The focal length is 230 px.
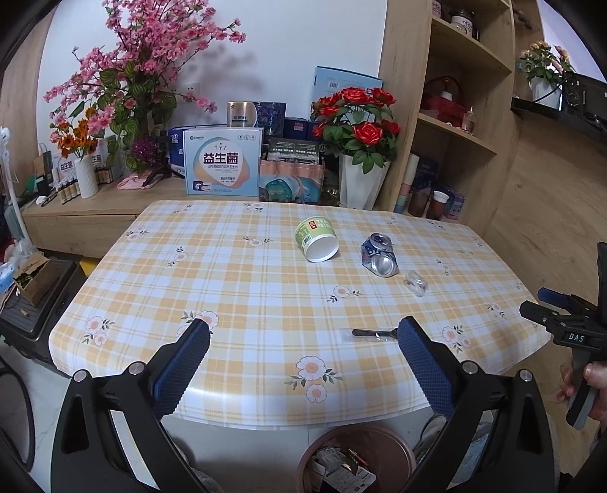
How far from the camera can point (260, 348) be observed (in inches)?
11.97

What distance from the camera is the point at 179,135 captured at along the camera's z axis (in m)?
0.77

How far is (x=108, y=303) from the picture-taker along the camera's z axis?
0.30 metres

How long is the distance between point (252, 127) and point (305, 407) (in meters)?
0.77

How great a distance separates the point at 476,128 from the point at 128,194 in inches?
58.49

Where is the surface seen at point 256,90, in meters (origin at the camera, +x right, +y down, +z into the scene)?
(-0.189, -0.677, 0.793)

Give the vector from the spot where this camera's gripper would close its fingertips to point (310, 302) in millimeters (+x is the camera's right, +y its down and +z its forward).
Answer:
(15, 50, 258)

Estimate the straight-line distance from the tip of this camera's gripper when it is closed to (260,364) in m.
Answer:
0.20

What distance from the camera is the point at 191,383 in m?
0.24

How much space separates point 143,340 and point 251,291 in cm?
20.2

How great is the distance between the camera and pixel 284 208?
2.192ft

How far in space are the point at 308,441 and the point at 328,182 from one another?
96.4 cm

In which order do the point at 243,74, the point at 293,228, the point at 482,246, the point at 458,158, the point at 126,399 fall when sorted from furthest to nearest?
1. the point at 458,158
2. the point at 243,74
3. the point at 482,246
4. the point at 293,228
5. the point at 126,399

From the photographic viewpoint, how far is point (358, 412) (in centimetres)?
24.7

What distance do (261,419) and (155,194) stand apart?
0.84 meters

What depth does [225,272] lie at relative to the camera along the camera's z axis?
0.42 metres

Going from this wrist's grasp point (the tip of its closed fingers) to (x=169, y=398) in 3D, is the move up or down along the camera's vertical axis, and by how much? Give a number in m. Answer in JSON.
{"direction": "down", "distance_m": 0.019}

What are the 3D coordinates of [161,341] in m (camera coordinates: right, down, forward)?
(-0.206, 0.131, 0.280)

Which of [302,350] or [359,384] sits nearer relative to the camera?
[359,384]

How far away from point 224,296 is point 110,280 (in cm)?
25.4

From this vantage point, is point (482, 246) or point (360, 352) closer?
point (360, 352)

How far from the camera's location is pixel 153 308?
1.061 feet

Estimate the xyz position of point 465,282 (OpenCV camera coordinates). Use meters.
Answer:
(0.411, 0.077, 0.481)

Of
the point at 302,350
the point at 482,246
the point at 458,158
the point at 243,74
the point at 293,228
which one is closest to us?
the point at 302,350

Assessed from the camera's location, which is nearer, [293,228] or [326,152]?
[293,228]

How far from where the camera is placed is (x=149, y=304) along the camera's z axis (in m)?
0.33

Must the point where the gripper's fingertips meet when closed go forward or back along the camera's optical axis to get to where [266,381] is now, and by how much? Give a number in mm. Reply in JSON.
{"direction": "forward", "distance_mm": 134}
